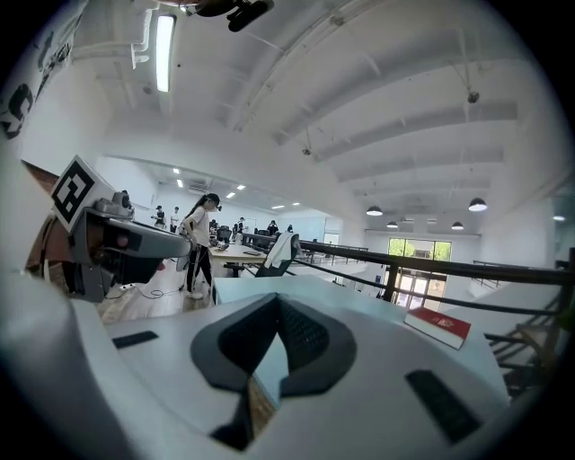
The depth of point (x=384, y=179) is 4.03 m.
Between point (x=257, y=213) and point (x=176, y=162), the object deeper in the scene is point (x=257, y=213).
Along the camera's viewing axis, point (x=377, y=271) is 5.61 m out.
The depth of point (x=194, y=155) is 2.50 m.
In camera coordinates, point (x=303, y=125) has a depth of 2.73 m.
Point (x=171, y=139) is at a depth of 2.15 m.
